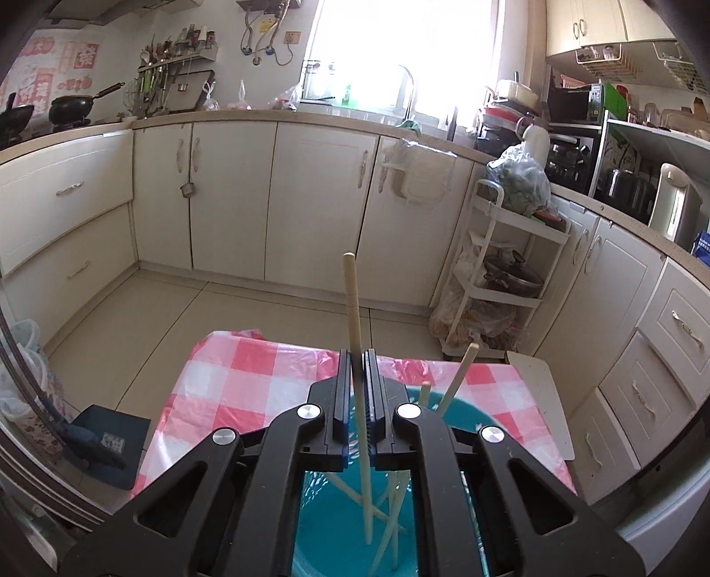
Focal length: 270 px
quick q: the spot at column 191, row 121 farther from cam than the blue basket at column 462, row 411? Write 1 for yes and 0 for no. 1
The spot at column 430, row 144 vs the spot at column 493, row 78: is the first one nearer the camera? Write 1 for yes and 0 for no. 1
depth check: the spot at column 340, row 424 vs the spot at column 364, row 275, which is farther spot at column 364, row 275
Between the spot at column 493, row 78 and the blue basket at column 462, row 411, what's the distance (centimeters)? Number only. 175.5
What's the range from the camera to the spot at column 288, row 212 (centimeters)? Number only. 98.8
What's the range from the camera to the spot at column 553, row 398 (centimeters)? Number only. 54.4
Measure how far the spot at column 364, row 275 and the spot at column 553, row 398 are from each other. Give it in centimeters. Number only. 83.2
Measure the straight-line distance from the spot at column 430, row 144 to the spot at column 340, row 424. Give it in centimeters. Number only. 99.2
